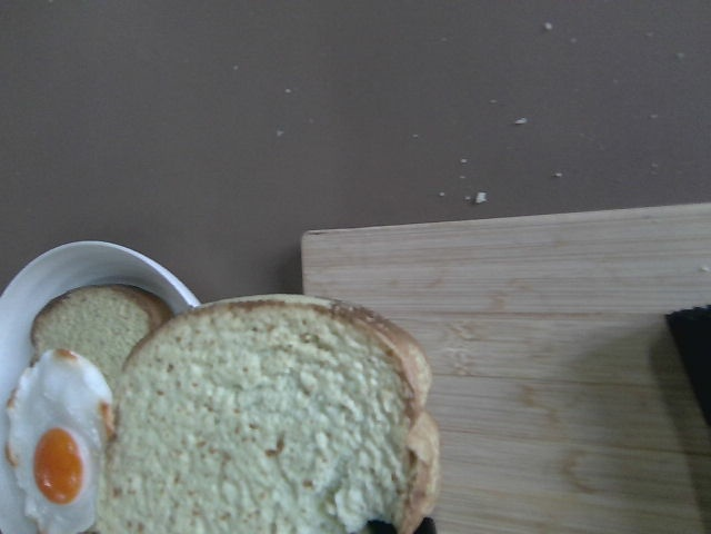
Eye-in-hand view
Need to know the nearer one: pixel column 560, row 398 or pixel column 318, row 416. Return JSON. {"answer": "pixel column 318, row 416"}
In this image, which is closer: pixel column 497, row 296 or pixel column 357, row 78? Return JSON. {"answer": "pixel column 497, row 296"}
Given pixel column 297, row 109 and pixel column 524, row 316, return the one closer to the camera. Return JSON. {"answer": "pixel column 524, row 316"}
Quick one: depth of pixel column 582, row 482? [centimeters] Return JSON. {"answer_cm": 19.4}
